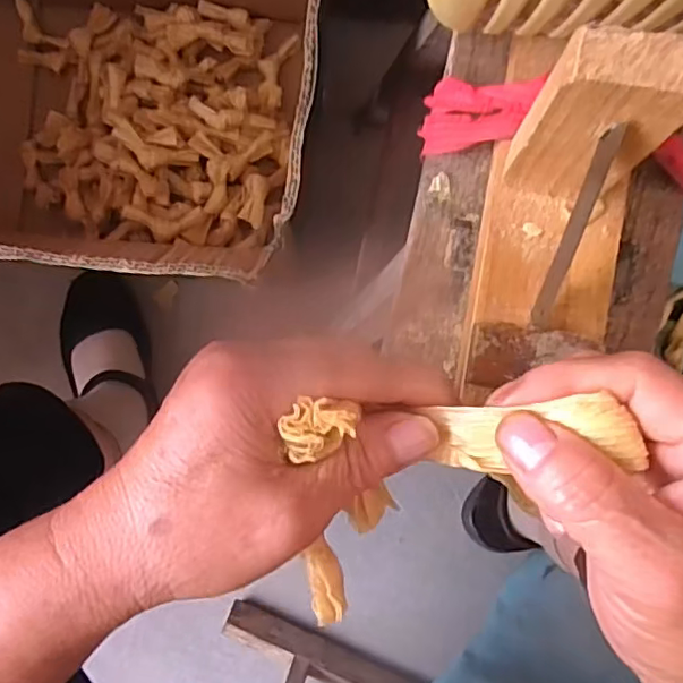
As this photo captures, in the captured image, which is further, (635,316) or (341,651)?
(341,651)

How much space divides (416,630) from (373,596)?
2.10 inches

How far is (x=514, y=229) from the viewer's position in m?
0.314

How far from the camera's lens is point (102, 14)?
26.55 inches

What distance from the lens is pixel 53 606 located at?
0.189 m

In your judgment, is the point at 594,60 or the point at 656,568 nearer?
the point at 656,568

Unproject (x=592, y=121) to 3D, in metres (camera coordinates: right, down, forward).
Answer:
(0.085, -0.075, 0.242)

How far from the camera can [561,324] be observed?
31.2 cm

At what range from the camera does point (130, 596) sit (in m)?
0.194

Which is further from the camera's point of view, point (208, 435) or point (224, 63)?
point (224, 63)

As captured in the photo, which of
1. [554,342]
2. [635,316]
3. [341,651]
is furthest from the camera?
[341,651]

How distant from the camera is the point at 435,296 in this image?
1.098 ft

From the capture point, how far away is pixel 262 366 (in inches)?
7.79

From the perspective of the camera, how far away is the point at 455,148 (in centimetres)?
33.5

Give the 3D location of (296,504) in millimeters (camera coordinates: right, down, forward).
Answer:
(-14, 48, 192)

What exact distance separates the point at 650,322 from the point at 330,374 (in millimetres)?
201

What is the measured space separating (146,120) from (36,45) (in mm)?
174

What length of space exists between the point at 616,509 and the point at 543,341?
0.123 m

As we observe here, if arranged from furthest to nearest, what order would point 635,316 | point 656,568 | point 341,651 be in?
point 341,651 > point 635,316 > point 656,568

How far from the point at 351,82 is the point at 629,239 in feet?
1.391

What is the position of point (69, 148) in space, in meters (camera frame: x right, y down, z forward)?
(-0.264, -0.185, 0.621)

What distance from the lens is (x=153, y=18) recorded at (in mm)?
641

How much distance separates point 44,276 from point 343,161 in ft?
1.104
